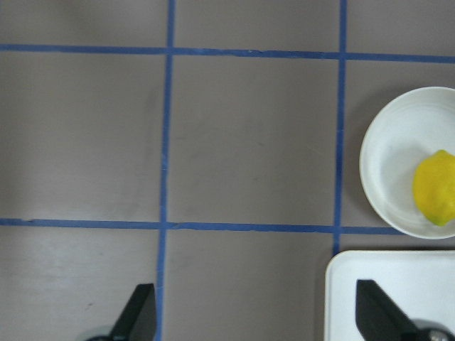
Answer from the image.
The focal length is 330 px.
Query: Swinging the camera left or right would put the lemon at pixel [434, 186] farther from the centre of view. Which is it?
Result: left
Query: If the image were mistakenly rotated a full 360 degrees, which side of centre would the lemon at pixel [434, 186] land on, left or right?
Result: right
